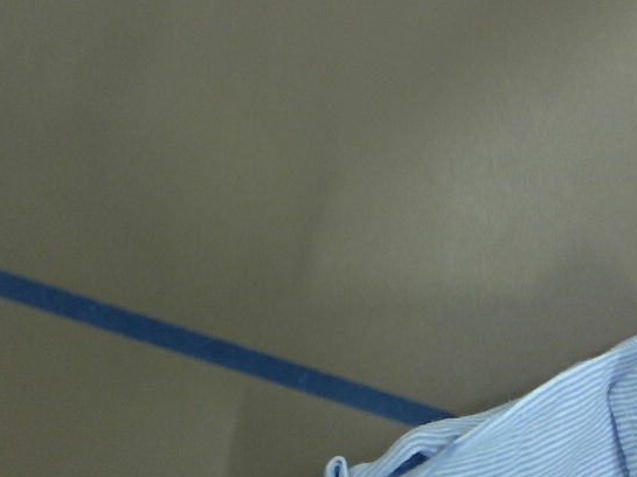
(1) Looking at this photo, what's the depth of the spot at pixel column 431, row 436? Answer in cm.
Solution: about 21.5 cm
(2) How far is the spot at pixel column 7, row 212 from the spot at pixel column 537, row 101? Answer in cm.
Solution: about 25.0 cm
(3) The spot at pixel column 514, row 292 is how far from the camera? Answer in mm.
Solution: about 245 mm
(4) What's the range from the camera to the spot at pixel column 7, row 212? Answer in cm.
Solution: about 21.9 cm
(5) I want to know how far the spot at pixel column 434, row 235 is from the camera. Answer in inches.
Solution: about 9.7 in
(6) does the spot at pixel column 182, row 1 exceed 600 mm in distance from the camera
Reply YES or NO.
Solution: NO
